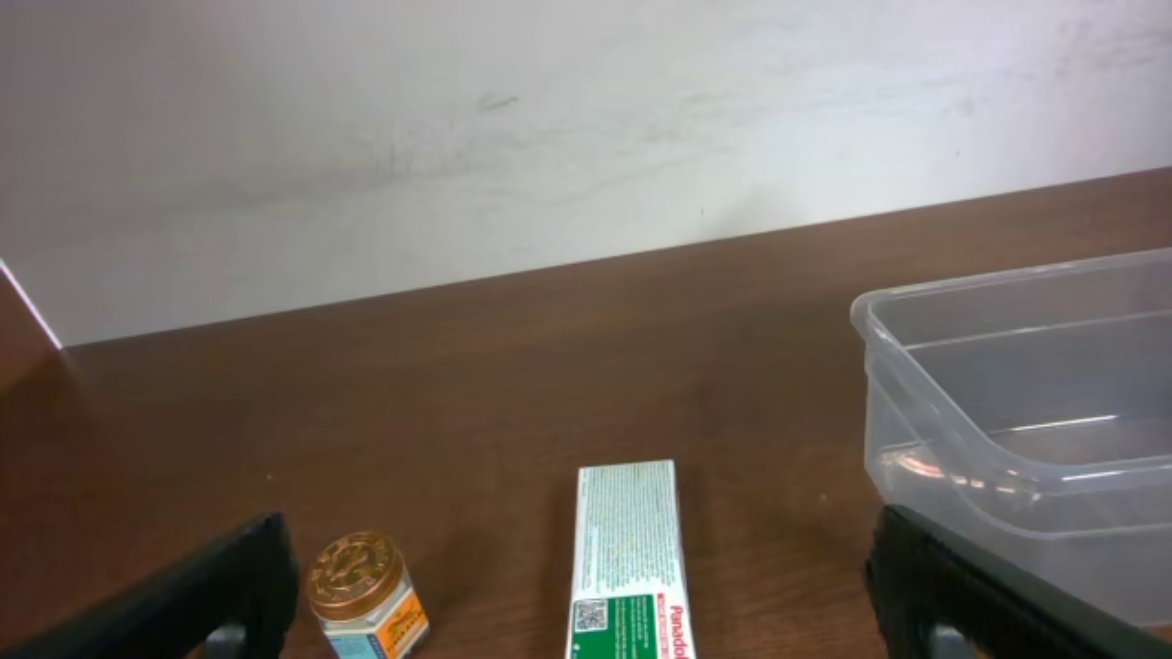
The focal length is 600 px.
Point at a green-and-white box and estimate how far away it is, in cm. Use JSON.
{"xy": [629, 594], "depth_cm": 24.7}
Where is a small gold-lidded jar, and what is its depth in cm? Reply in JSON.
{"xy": [363, 601], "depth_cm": 23.8}
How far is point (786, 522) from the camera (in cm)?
30.2
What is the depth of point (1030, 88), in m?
0.57
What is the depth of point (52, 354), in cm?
62.9
